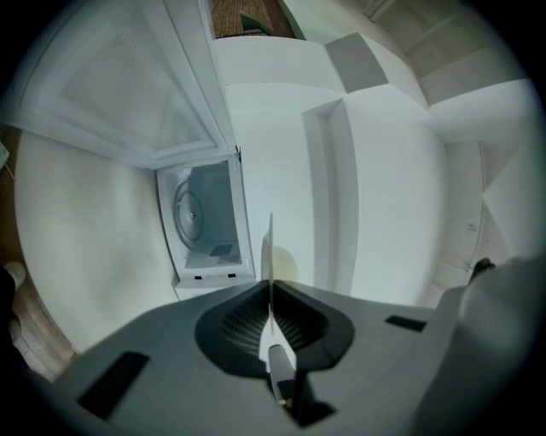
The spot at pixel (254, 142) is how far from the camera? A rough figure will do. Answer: ~55 centimetres
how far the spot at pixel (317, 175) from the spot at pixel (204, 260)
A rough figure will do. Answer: ~61 centimetres
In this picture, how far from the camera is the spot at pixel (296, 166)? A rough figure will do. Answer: ~60 centimetres
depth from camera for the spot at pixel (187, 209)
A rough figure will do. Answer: ~37 centimetres
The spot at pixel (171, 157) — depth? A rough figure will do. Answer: ~23 centimetres
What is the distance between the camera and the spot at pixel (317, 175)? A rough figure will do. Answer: ~62 centimetres
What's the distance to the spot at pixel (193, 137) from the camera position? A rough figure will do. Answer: ~19 centimetres
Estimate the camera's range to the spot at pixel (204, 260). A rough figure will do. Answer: ~34 centimetres
